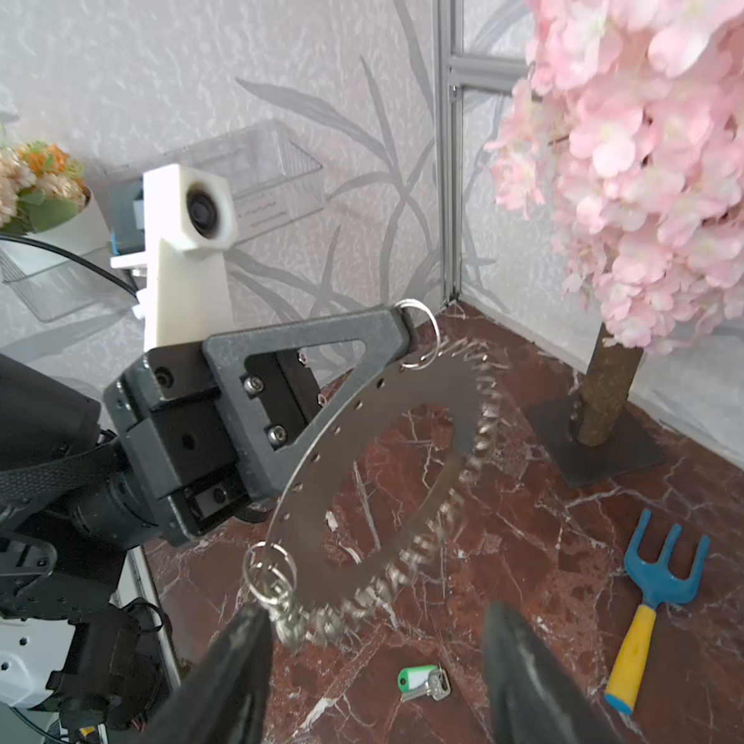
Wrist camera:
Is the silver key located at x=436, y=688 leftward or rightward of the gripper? Right.
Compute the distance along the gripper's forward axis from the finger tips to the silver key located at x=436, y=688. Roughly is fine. 0.20 meters.
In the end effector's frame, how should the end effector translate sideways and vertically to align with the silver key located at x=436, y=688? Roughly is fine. 0.06 meters to the right and 0.39 meters down.
